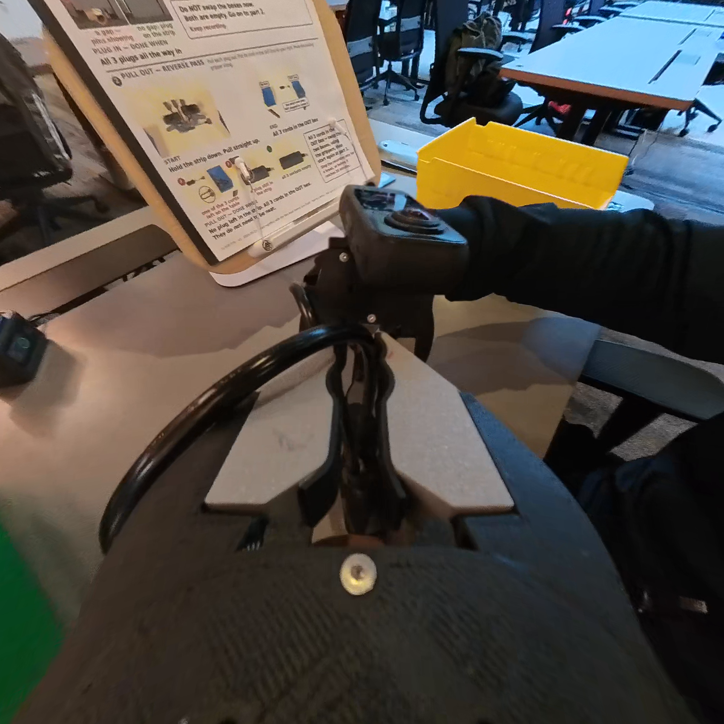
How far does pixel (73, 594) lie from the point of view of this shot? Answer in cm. 23.7
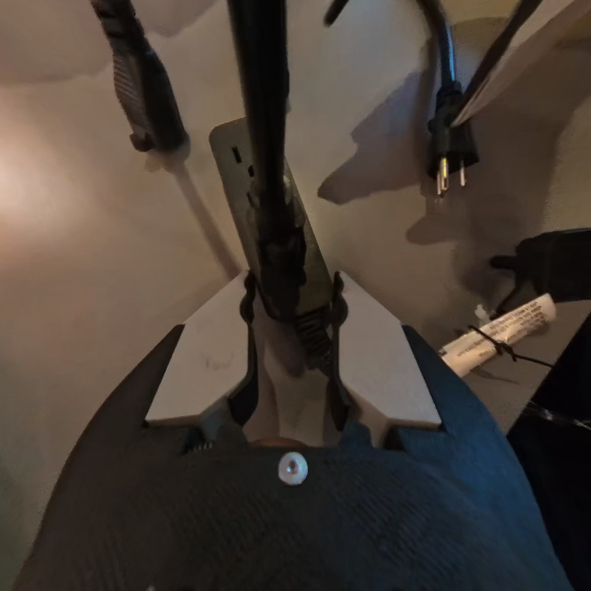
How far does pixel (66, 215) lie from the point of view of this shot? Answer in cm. 16.2
